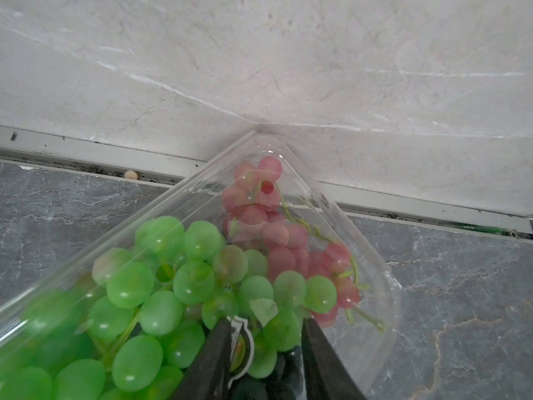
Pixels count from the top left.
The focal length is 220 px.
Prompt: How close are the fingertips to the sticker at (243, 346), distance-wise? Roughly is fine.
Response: 2 cm

